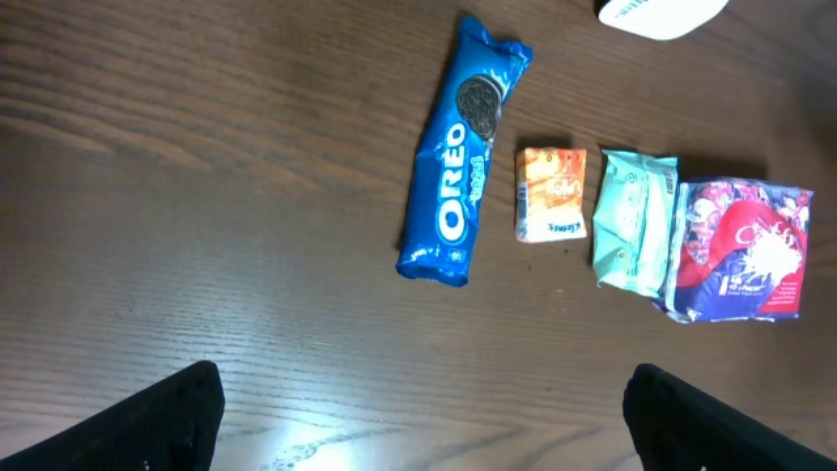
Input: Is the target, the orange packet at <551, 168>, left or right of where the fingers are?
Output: Right.
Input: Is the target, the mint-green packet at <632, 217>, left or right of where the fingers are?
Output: Right.
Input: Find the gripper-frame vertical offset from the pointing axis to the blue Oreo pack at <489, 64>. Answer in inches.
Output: Up: 1.9 in.
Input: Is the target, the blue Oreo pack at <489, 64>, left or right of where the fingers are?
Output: Right.
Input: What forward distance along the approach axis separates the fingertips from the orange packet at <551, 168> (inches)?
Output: 9.8 in.
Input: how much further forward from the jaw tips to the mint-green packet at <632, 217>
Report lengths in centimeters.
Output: 26.0 cm.
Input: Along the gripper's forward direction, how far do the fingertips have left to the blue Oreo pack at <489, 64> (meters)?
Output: 0.262 m.
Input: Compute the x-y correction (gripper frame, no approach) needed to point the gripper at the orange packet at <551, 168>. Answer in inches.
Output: Right: 4.0 in, down: 1.0 in.
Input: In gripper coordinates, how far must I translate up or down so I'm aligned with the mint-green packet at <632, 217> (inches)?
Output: Down: 2.8 in.
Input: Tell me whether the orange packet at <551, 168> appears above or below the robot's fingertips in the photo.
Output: Above.
